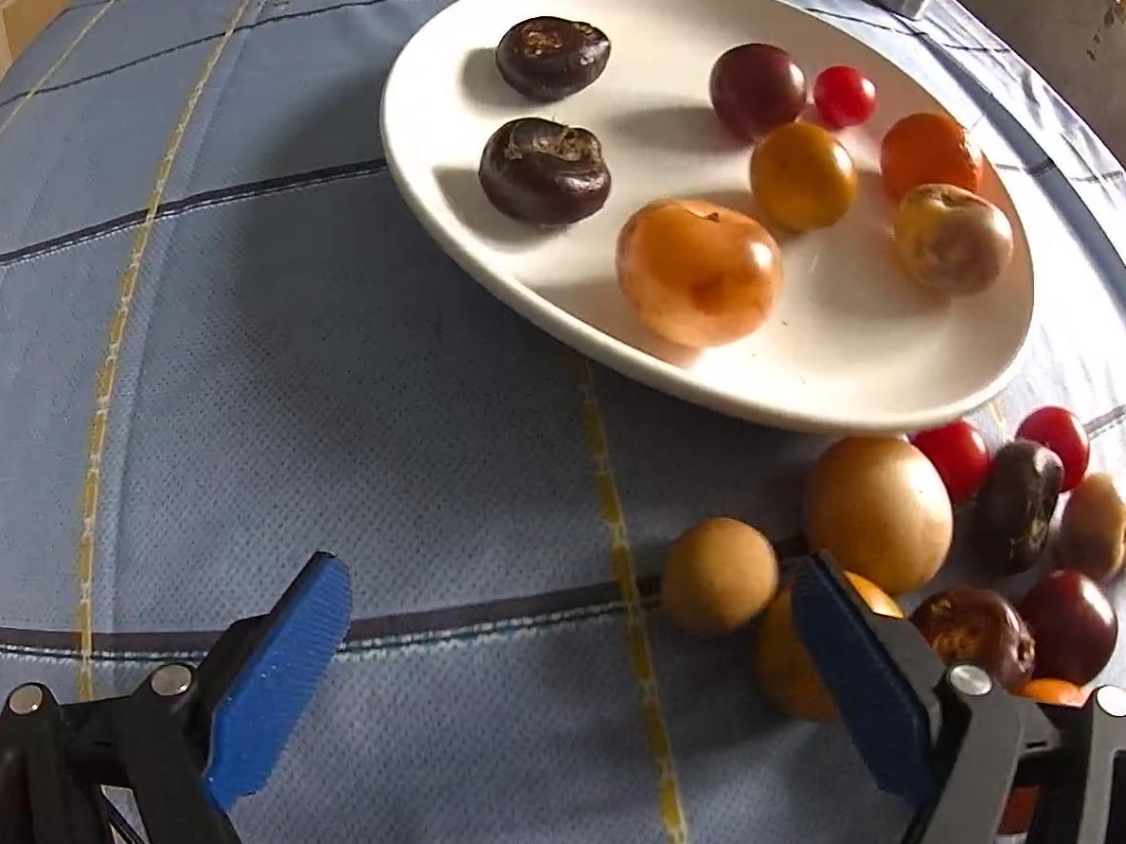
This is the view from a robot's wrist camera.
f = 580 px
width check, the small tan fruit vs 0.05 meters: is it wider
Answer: no
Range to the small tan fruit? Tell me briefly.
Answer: Estimated at 0.123 meters.
